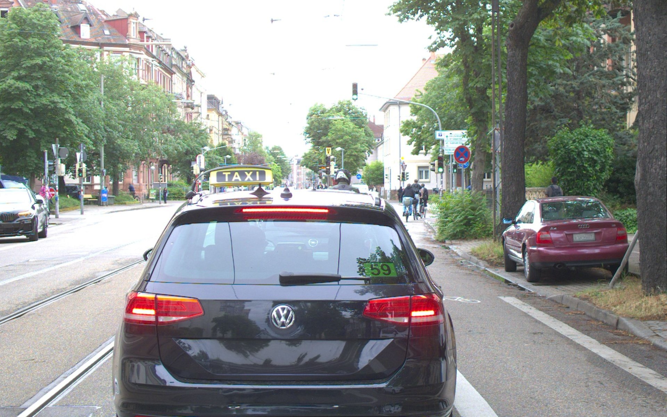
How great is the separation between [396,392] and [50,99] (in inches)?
2879

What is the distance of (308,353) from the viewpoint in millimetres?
5539

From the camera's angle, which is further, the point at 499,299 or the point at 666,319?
the point at 499,299

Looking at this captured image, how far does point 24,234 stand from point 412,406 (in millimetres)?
31722

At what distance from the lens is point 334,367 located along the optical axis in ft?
18.2

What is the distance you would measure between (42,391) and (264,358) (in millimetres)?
3755

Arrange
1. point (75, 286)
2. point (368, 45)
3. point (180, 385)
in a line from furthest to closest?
point (368, 45) > point (75, 286) > point (180, 385)

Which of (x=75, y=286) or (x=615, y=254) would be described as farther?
(x=615, y=254)

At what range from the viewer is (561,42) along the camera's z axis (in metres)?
36.3

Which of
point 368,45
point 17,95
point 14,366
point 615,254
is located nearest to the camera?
point 14,366

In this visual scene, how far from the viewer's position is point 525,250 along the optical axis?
21224 mm

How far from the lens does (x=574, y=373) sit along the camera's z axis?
1014 cm

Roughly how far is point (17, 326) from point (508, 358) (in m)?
5.43

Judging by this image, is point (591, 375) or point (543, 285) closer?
point (591, 375)

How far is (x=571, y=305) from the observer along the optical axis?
1640 centimetres

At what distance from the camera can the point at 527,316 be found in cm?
1486

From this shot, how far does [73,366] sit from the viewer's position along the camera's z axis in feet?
32.9

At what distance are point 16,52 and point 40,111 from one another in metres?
5.57

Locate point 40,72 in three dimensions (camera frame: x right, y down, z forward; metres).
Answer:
(-19.14, -8.60, 78.34)

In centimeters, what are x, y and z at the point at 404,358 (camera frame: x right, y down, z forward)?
(34, 71, 556)

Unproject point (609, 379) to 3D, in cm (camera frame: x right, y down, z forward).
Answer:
(232, 145, 991)

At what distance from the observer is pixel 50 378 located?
31.0ft

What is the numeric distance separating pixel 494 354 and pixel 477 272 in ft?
36.4
